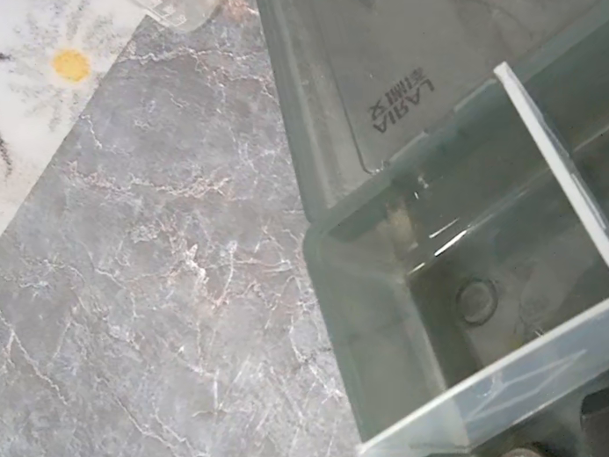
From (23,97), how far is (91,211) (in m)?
0.108

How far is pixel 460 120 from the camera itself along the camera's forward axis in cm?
15.6

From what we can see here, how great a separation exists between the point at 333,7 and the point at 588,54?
15.1 cm

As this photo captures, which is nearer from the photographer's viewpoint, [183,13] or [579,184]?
[579,184]

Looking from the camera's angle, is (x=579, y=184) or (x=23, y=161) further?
(x=23, y=161)

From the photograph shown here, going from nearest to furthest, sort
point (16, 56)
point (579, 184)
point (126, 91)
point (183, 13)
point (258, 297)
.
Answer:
point (579, 184)
point (258, 297)
point (183, 13)
point (126, 91)
point (16, 56)

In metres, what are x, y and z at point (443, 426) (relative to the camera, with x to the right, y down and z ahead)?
(0.035, 0.046, 0.144)

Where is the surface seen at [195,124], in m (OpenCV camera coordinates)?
(-0.049, -0.048, 0.321)

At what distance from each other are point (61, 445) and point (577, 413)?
249 millimetres

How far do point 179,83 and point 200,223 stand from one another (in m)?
0.084

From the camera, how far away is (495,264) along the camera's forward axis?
0.187m

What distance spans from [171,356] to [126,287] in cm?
5.1

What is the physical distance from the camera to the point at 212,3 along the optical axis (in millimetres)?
331

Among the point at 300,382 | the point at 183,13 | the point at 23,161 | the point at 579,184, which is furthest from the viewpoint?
the point at 23,161

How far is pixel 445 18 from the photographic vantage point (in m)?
0.229

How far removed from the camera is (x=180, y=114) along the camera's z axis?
1.087ft

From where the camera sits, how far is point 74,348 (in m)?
0.332

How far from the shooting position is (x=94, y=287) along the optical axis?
336 millimetres

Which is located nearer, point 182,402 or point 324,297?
point 324,297

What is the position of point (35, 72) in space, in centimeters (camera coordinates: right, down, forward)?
(-15.5, -8.9, 41.8)

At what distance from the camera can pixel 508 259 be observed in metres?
0.184

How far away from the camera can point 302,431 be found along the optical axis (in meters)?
0.223

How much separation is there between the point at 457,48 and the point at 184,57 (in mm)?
172
